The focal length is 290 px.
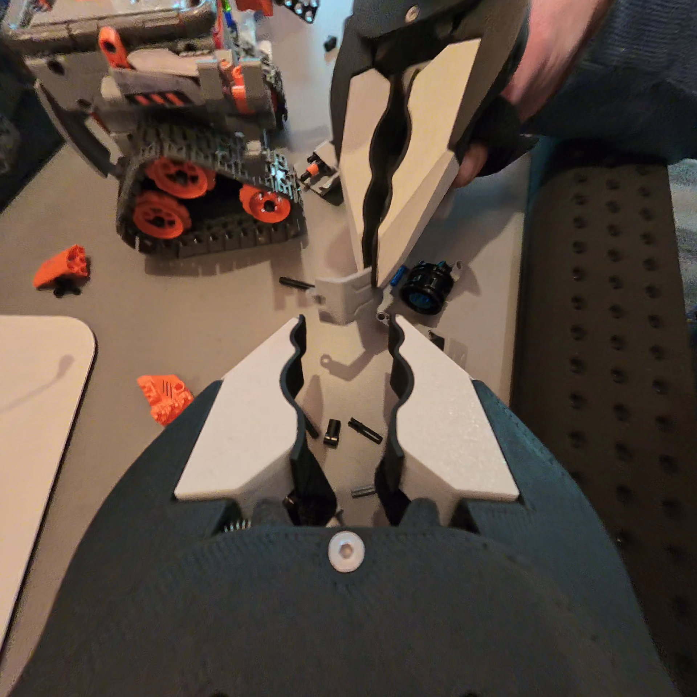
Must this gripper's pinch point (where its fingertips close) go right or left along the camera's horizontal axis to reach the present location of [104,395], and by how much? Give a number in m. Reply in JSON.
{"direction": "left", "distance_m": 0.163}

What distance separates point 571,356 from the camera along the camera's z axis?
0.175 meters

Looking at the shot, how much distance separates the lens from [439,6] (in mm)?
119

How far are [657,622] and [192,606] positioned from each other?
208 mm

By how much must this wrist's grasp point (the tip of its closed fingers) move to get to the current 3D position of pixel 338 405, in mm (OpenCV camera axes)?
(-6, 53, 39)

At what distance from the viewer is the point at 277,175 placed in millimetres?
194

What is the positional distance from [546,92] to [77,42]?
24.8 centimetres

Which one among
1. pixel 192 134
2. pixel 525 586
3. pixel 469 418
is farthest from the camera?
pixel 192 134

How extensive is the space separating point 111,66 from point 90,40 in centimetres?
1.4

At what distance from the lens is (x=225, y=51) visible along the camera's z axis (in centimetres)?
14.1

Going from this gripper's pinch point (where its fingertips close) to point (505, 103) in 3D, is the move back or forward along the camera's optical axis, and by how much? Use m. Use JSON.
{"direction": "back", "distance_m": 0.020}

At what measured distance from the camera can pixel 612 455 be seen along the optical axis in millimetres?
158

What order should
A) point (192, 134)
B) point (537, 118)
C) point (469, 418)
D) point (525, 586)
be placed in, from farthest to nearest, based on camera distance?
point (537, 118) → point (192, 134) → point (469, 418) → point (525, 586)

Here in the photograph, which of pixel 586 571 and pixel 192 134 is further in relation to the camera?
pixel 192 134

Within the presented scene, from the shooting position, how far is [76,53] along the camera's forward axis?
13.8cm

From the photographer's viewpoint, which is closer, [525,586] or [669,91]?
[525,586]

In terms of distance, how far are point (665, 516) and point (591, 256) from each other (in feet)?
0.508

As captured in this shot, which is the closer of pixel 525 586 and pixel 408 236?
pixel 525 586

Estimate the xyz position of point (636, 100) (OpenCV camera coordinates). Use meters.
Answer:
(0.190, -0.163, 0.192)

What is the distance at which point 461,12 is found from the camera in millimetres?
120

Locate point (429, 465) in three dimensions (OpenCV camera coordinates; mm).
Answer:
(19, 27, 67)

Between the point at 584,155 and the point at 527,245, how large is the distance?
3.61 inches

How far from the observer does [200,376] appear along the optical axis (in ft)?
0.652

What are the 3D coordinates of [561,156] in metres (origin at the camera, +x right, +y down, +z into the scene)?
(0.167, -0.150, 0.228)

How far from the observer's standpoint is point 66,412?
0.620 ft

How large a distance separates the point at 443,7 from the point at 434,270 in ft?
0.372

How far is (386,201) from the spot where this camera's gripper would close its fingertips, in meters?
0.065
